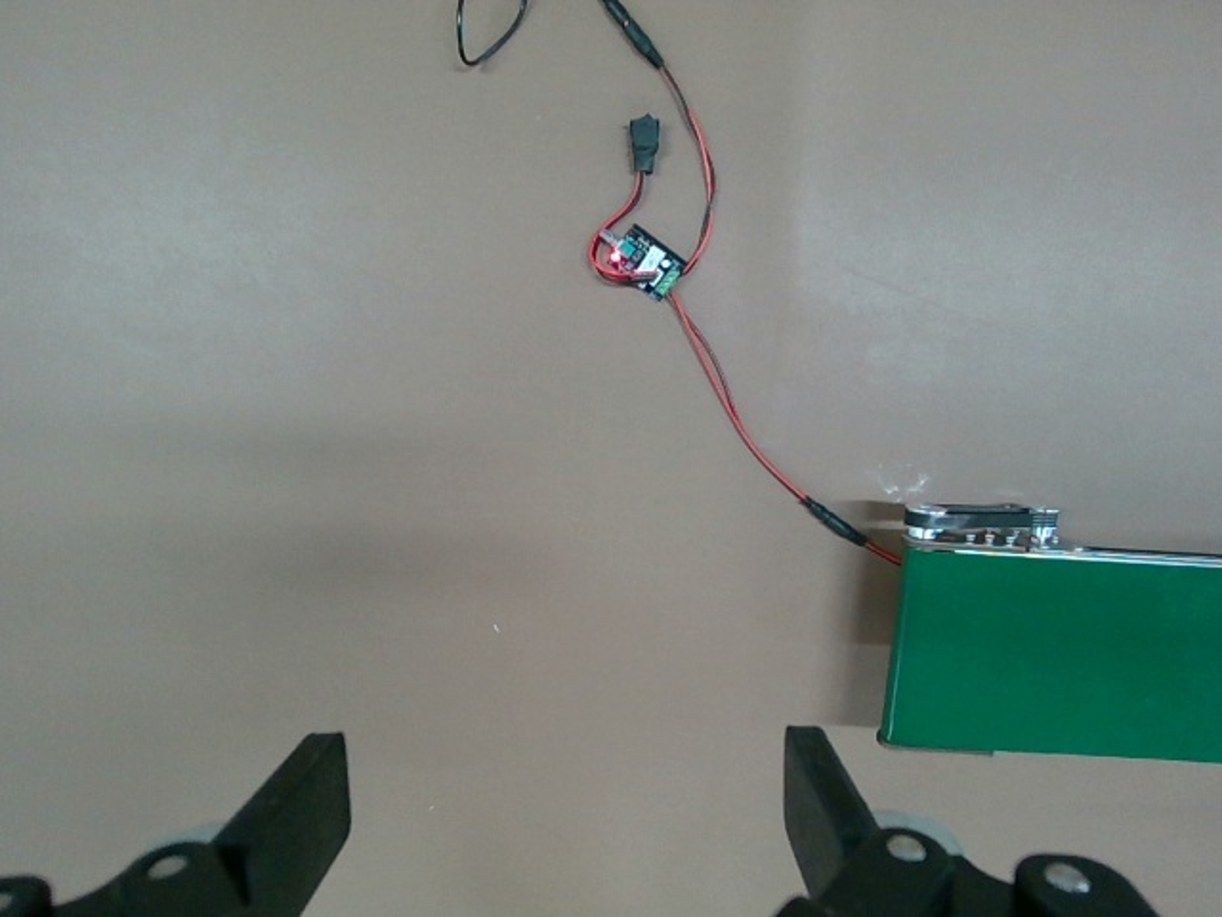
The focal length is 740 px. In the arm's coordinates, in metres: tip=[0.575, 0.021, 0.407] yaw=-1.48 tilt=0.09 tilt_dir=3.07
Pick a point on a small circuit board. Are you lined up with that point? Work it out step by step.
Small circuit board: pixel (642, 256)
Going straight down, the gripper lands at: (611, 455)
Error right in the picture ≈ 0.025 m
Error up in the picture ≈ 0.147 m
Picture right, in the arm's axes = (cos(yaw), sin(yaw)) = (cos(-1.48), sin(-1.48)) = (0.091, -0.996)
Picture up, in the arm's axes = (-sin(yaw), cos(yaw)) = (0.996, 0.091)
Move = error right · picture right + error up · picture up = 0.025 · (0.091, -0.996) + 0.147 · (0.996, 0.091) = (0.149, -0.012) m
Target = tip + move = (0.575, 0.021) + (0.149, -0.012) = (0.724, 0.009) m
Distance to move = √(0.149² + (-0.012)²) = 0.149 m
Lined up (within 0.02 m)? 0.149 ≥ 0.02, so no
